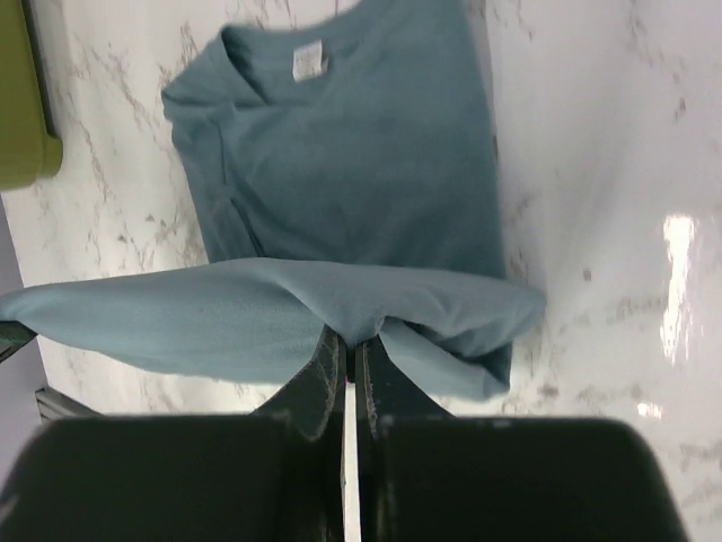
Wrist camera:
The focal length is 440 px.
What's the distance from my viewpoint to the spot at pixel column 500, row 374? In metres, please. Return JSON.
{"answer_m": 0.281}
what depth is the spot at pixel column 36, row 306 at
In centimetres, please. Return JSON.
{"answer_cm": 24.1}
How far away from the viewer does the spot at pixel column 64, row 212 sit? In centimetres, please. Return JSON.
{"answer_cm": 55.0}
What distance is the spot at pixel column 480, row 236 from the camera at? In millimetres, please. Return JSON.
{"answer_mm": 279}
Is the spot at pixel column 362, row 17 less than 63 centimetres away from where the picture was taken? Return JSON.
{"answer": true}
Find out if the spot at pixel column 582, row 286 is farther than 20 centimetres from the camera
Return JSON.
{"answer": true}
